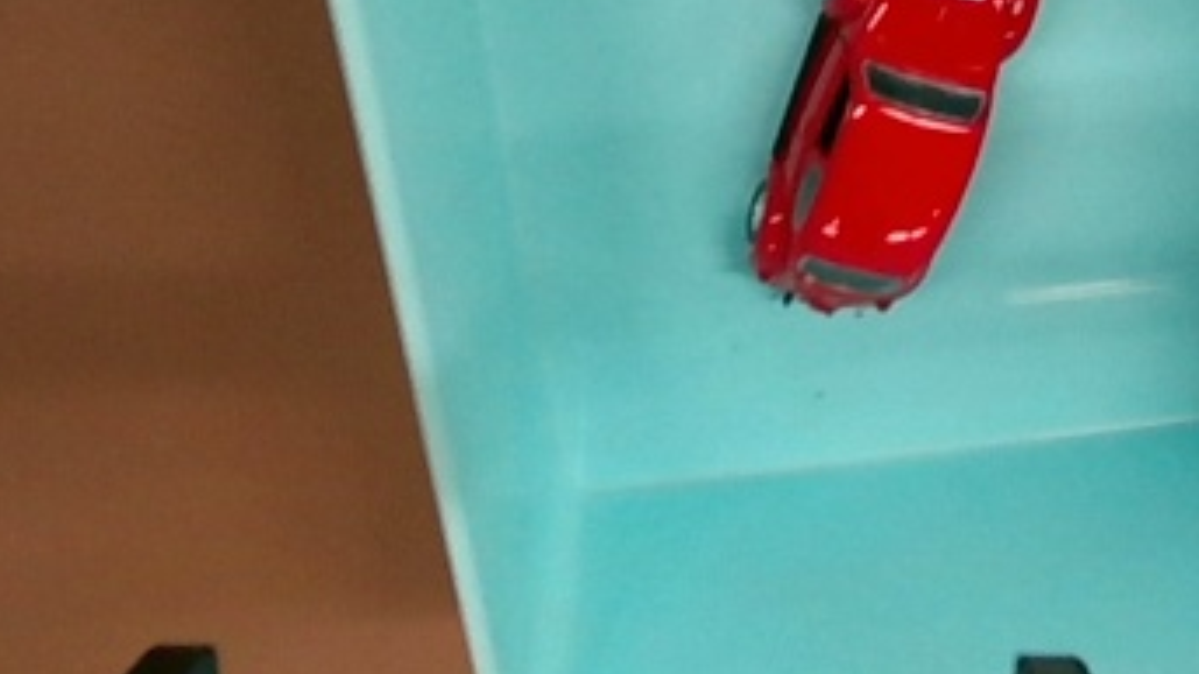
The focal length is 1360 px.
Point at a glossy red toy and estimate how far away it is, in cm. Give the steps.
Location: (931, 5)
Endpoints: (801, 73), (984, 134)
Apparent span = sqrt((984 - 801)^2 + (134 - 73)^2) = 193 px
Physical span ≈ 4.7 cm
Distance from the camera = focal length * physical span / apparent span = 1360 * 4.7 / 193 = 33.1 cm
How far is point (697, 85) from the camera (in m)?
0.338
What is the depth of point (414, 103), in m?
0.257
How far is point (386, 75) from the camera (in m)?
0.238
